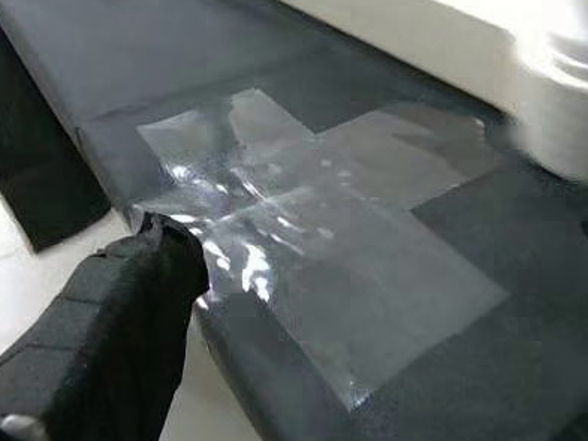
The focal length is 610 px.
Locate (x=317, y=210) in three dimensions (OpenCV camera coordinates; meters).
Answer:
(0.008, -0.004, 0.200)

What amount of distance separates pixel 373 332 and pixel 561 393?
0.048 metres

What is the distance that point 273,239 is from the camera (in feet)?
0.631

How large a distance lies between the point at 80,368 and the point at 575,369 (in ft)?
0.386

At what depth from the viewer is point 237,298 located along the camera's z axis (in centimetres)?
17.6

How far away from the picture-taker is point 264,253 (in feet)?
0.618

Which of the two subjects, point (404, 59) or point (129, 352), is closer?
point (129, 352)

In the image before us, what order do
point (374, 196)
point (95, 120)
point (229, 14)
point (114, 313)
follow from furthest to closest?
point (229, 14)
point (95, 120)
point (374, 196)
point (114, 313)

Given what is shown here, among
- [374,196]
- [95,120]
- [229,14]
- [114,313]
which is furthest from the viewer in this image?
[229,14]

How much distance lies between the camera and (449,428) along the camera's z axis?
136mm

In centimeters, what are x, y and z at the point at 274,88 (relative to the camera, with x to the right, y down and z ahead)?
(-0.8, -5.8, 26.6)

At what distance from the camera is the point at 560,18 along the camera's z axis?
17.0 cm

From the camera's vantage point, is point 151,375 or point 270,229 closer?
point 151,375

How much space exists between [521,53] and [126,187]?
146 mm

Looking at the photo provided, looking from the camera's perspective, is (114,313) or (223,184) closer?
(114,313)

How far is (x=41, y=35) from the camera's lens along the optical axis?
33.8 cm

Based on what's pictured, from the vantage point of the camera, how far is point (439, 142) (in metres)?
0.221

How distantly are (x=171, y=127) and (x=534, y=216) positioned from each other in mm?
147

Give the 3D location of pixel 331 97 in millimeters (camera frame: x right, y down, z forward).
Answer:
(16, -52, 254)

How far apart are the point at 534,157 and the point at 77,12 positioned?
10.99 inches

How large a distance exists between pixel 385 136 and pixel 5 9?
27.5 cm

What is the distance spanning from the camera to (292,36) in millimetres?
303

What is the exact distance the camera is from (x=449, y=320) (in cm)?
15.9
